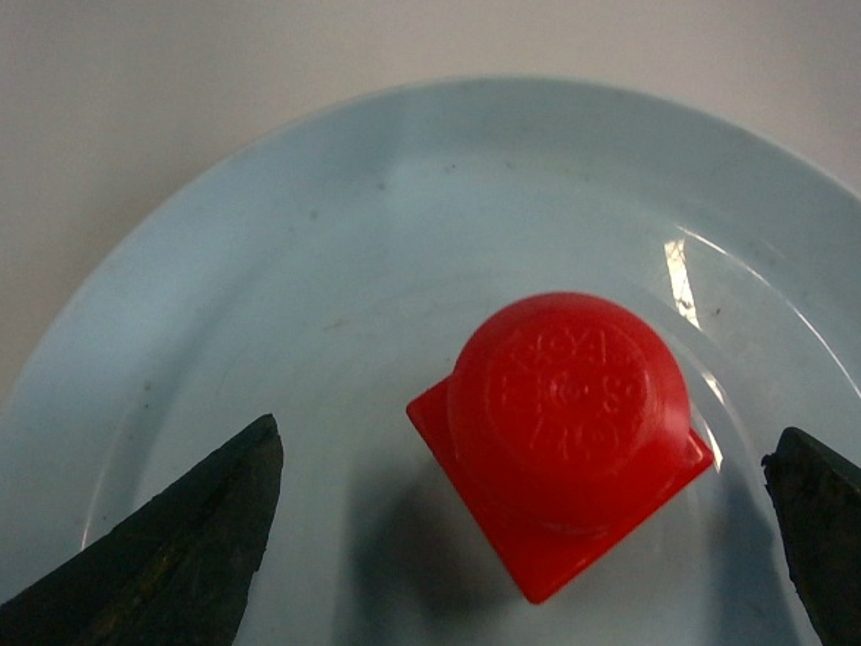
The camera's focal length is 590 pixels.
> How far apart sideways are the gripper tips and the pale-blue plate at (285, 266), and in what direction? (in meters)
0.051 meters to the left, roughly.
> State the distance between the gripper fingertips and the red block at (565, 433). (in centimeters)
Estimated at 2.9 centimeters.
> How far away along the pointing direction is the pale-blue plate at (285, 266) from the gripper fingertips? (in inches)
Around 1.6 inches to go.
